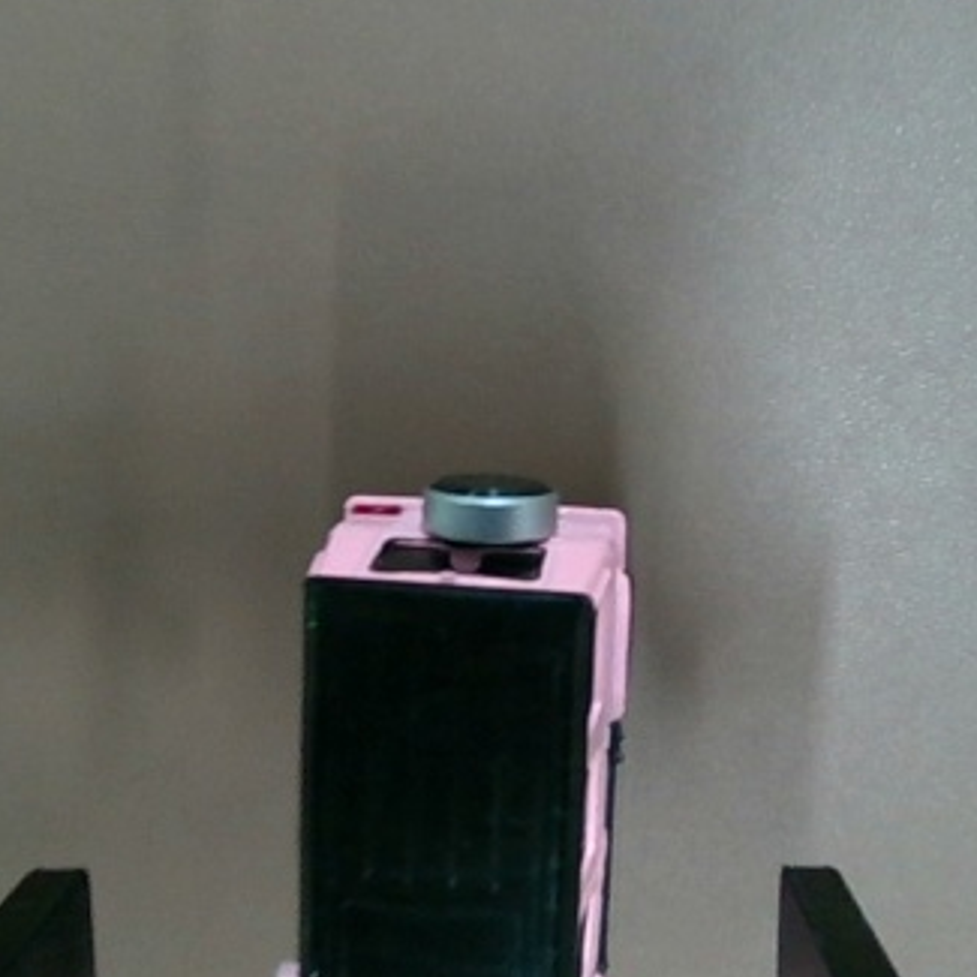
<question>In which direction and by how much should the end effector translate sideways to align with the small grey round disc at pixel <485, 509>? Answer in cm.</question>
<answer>0.6 centimeters right</answer>
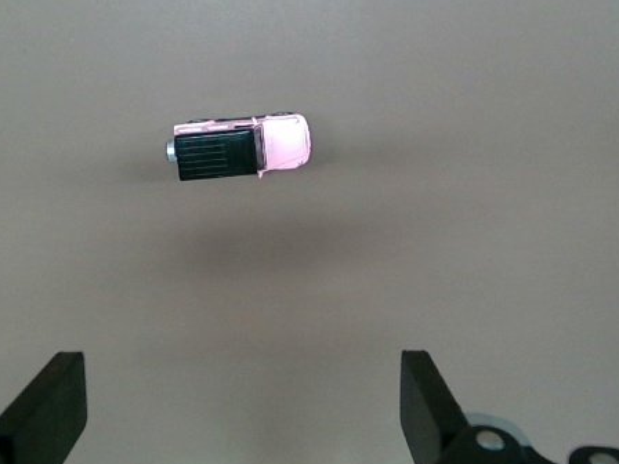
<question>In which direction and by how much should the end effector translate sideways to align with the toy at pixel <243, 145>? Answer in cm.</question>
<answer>2.0 centimeters left</answer>
